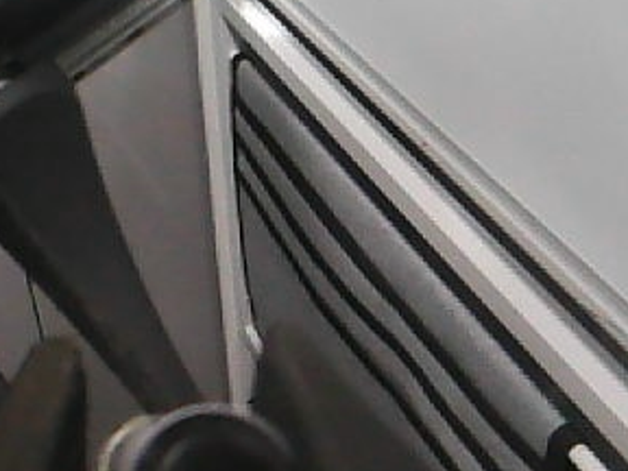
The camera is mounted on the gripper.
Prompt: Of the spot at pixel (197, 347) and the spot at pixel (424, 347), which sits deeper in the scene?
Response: spot at pixel (197, 347)

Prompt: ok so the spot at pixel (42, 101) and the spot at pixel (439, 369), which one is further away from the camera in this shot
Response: spot at pixel (439, 369)

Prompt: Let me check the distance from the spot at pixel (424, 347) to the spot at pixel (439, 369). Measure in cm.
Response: 1.6

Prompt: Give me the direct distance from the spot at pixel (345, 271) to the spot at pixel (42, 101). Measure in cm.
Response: 52.4

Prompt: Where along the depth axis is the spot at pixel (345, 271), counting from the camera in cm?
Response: 69.9

